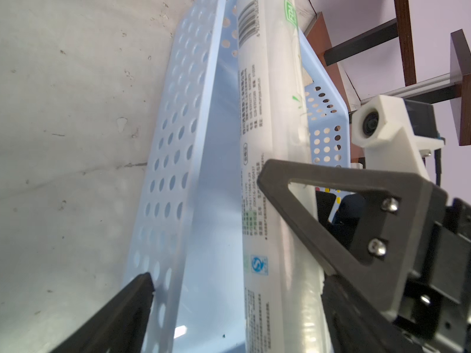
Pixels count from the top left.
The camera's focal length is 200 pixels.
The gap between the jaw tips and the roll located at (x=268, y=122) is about 85 mm.
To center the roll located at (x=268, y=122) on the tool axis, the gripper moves 17 mm right and 60 mm up.
